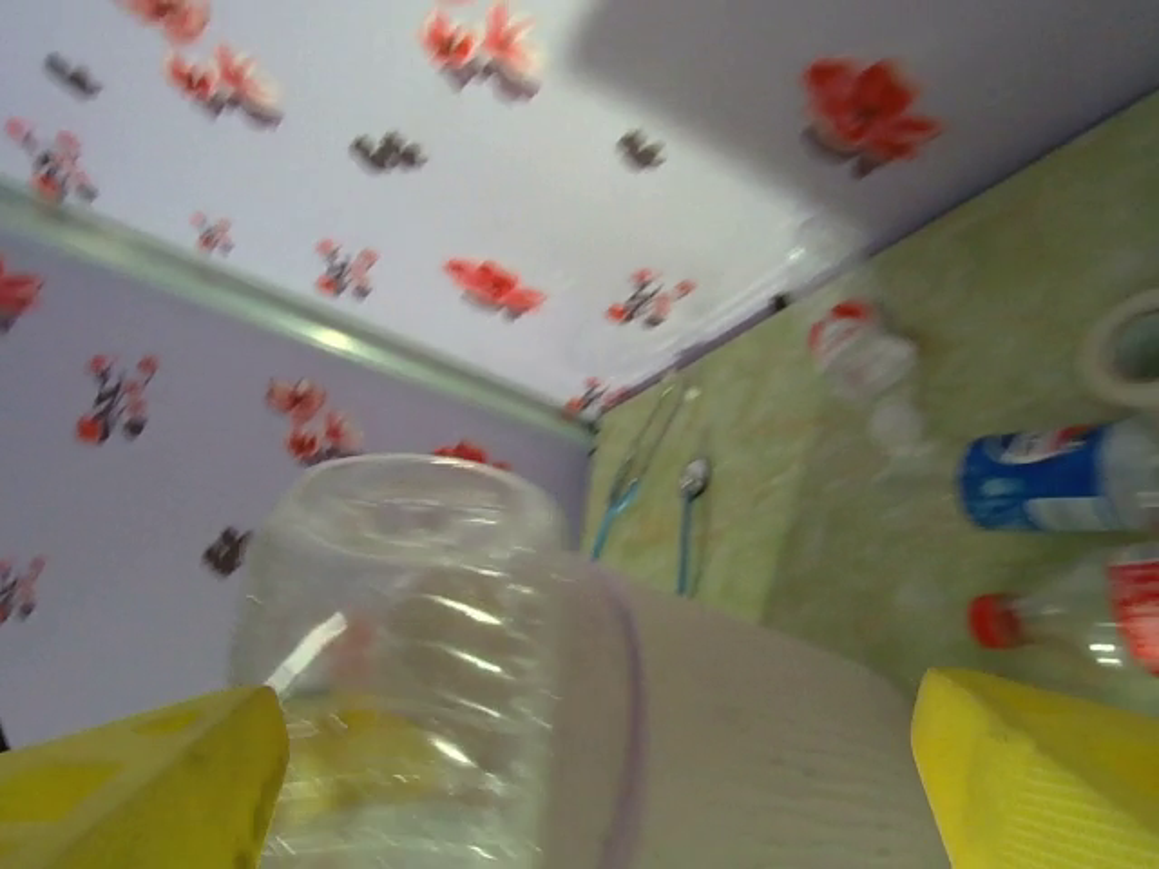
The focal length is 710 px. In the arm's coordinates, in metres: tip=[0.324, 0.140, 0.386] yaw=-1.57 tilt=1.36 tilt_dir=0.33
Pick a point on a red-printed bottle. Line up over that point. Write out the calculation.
Red-printed bottle: pixel (1096, 611)
Going straight down, the gripper lands: right of the picture
Gap right in the picture ~ -0.047 m
Gap up in the picture ~ 0.124 m
Picture right, in the arm's axes = (cos(yaw), sin(yaw)) = (cos(-1.57), sin(-1.57)) = (0.001, -1.000)
Picture up, in the arm's axes = (-sin(yaw), cos(yaw)) = (1.000, 0.001)
Move = gap right * picture right + gap up * picture up = -0.047 * (0.001, -1.000) + 0.124 * (1.000, 0.001) = (0.124, 0.047) m
Target = tip + move = (0.324, 0.140) + (0.124, 0.047) = (0.448, 0.187) m
Length of the move = sqrt(0.124**2 + 0.047**2) = 0.133 m
Lined up before moving (within 0.02 m)? 0.133 >= 0.02, so no
